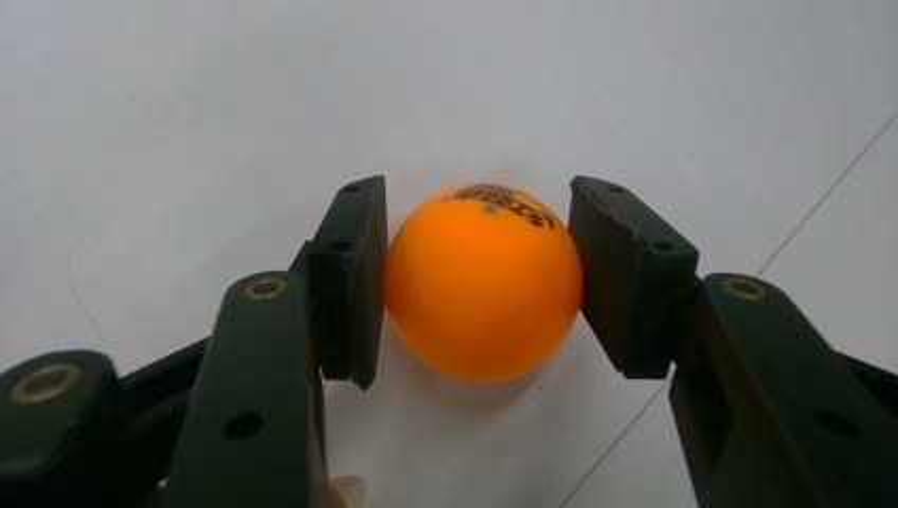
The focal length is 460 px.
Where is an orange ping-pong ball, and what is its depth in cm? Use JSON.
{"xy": [481, 291], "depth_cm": 7.9}
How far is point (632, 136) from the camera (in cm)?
13.5
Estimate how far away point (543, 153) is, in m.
0.129
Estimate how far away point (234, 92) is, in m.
0.122
